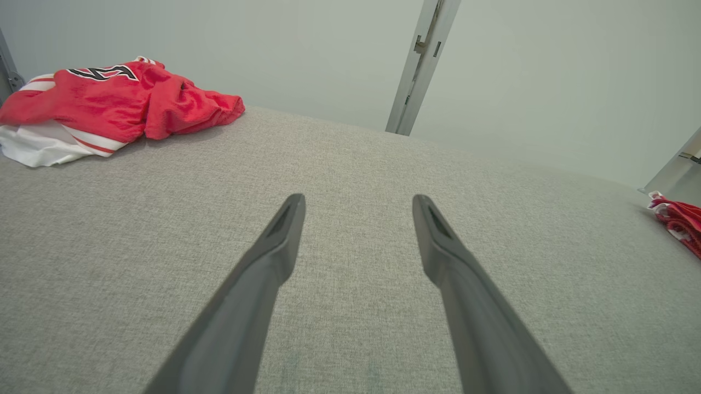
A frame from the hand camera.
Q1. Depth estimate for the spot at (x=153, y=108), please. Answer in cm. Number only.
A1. 27.0

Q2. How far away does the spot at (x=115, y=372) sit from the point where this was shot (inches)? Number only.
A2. 5.3

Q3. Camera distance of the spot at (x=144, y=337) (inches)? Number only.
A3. 5.8

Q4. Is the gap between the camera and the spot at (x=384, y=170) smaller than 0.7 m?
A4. yes

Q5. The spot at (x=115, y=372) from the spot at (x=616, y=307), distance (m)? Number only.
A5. 0.388

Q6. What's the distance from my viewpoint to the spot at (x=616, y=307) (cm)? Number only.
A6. 23.4

